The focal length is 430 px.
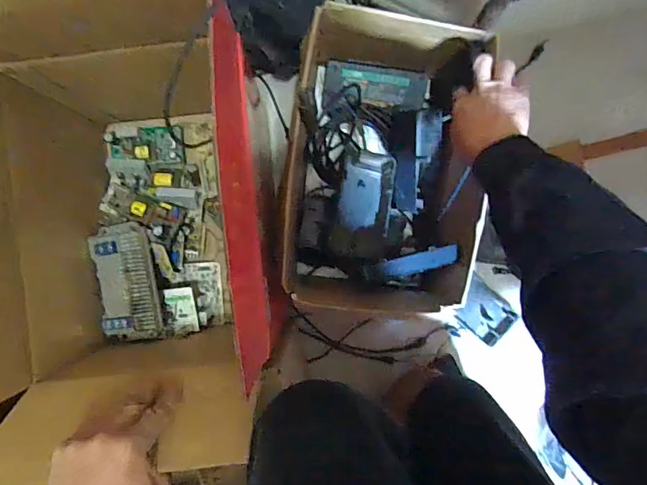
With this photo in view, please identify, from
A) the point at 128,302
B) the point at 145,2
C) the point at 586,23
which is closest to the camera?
the point at 145,2

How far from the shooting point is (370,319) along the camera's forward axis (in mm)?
796

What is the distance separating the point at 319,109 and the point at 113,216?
1.226 ft

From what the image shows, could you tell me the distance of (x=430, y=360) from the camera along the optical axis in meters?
0.780

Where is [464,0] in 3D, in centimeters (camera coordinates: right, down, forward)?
(23.0, -39.6, 72.4)

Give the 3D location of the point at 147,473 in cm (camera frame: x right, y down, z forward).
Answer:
(-14.9, 19.6, 35.1)

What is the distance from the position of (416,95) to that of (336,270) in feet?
1.014

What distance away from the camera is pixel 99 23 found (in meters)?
0.399

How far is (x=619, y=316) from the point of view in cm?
26.3

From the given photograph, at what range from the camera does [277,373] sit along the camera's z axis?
19.07 inches

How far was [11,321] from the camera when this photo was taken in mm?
469

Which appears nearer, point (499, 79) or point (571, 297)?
point (571, 297)

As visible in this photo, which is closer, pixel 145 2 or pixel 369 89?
pixel 145 2

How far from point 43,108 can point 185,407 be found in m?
0.435

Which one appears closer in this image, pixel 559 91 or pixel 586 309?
pixel 586 309

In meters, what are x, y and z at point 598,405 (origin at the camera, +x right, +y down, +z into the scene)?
(0.159, 0.095, 0.252)

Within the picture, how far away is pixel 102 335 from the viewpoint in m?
0.625

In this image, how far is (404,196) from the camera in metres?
0.667

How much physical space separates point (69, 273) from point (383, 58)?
0.568m

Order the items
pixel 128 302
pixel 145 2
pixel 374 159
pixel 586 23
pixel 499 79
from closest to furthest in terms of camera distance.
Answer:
pixel 145 2 < pixel 499 79 < pixel 128 302 < pixel 374 159 < pixel 586 23

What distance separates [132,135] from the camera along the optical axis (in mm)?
716

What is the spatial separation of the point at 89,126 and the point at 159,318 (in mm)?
309

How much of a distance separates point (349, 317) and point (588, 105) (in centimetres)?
60.6
